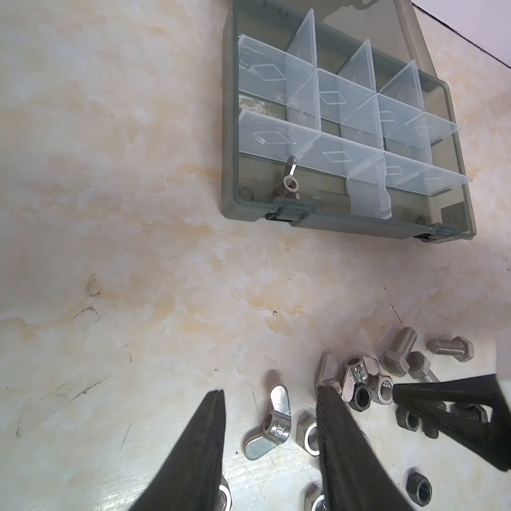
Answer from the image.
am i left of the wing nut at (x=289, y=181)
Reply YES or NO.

YES

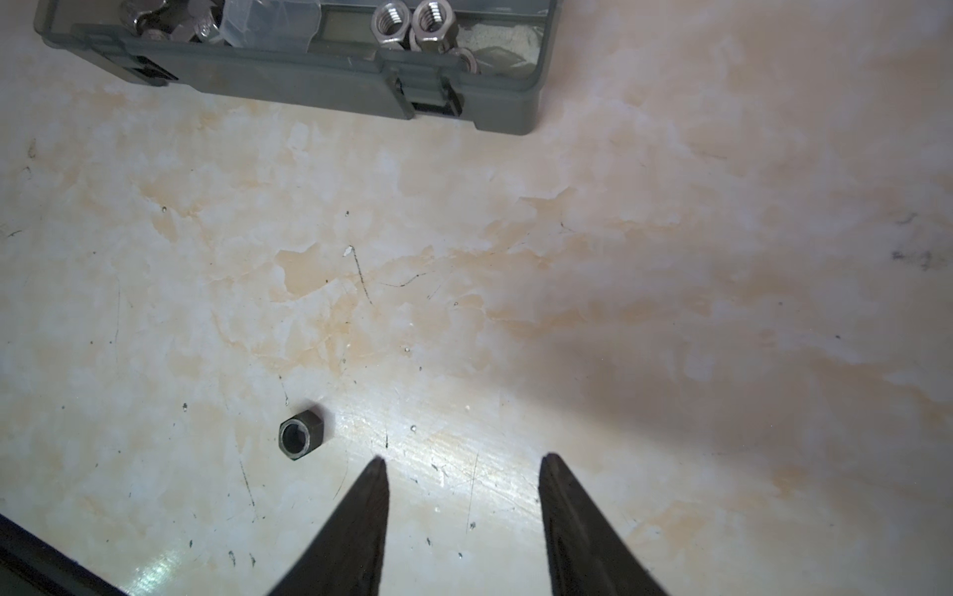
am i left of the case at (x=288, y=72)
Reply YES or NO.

NO

